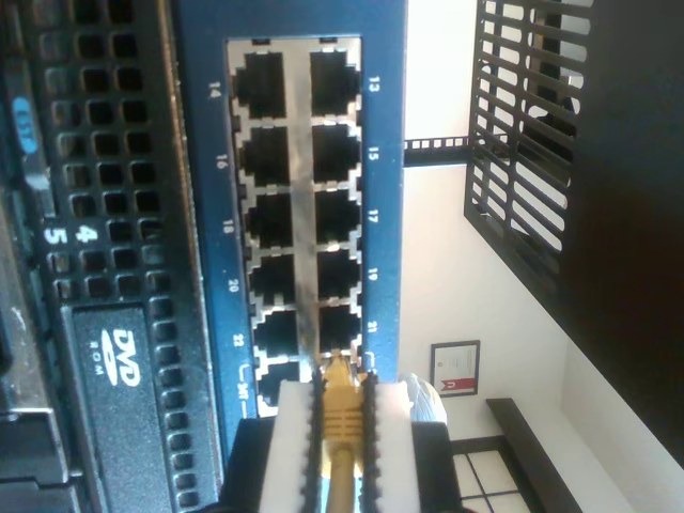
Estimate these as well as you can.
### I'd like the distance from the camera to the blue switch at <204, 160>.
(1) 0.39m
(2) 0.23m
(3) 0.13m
(3) 0.13m

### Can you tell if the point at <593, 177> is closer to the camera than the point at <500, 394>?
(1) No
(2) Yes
(2) Yes

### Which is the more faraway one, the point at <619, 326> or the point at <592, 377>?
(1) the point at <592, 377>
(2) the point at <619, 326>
(1) the point at <592, 377>

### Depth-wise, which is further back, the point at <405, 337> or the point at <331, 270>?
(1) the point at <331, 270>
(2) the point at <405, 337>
(2) the point at <405, 337>

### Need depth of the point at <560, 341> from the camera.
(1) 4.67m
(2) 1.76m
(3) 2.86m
(1) 4.67m

